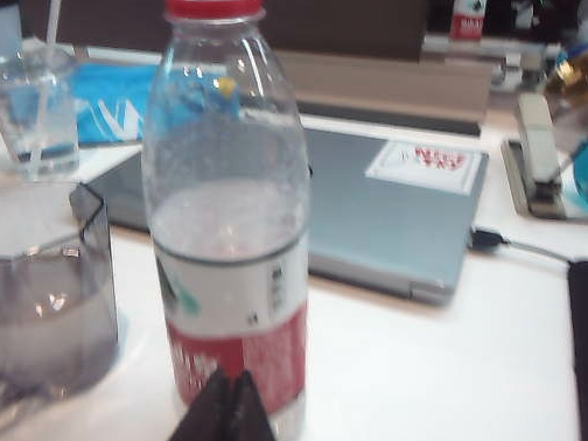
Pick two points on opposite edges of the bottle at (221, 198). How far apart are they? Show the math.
True size ≈ 6.0 cm
Edges: (145, 198), (308, 198)
Size in pixels = 308 - 145 = 163 px
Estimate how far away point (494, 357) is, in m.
0.314
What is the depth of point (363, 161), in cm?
50.2
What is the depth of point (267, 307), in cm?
20.7
